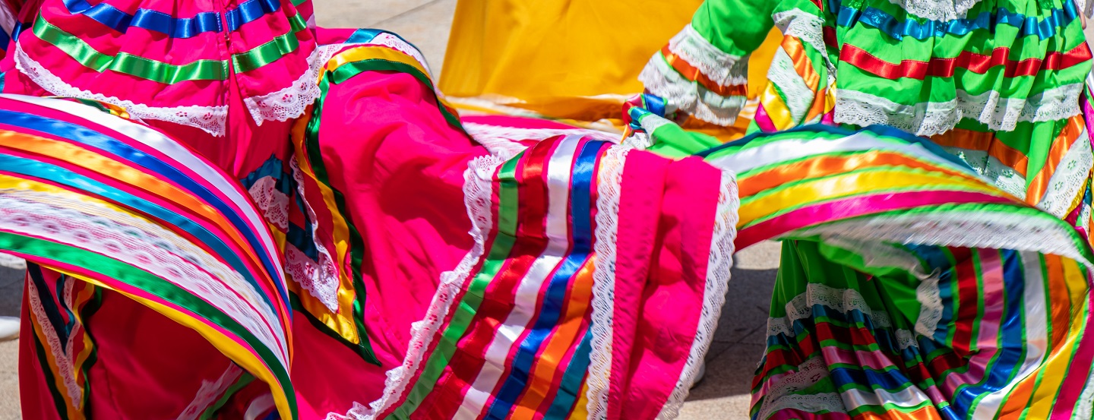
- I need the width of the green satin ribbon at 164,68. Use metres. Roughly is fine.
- 0.04 metres
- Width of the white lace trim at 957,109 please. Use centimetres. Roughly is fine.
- 6 centimetres
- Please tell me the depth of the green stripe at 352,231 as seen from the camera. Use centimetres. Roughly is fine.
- 336 centimetres
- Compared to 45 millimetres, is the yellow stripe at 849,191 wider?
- no
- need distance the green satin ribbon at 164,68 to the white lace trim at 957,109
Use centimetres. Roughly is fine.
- 151 centimetres
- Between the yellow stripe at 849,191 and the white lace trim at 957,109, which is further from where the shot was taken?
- the white lace trim
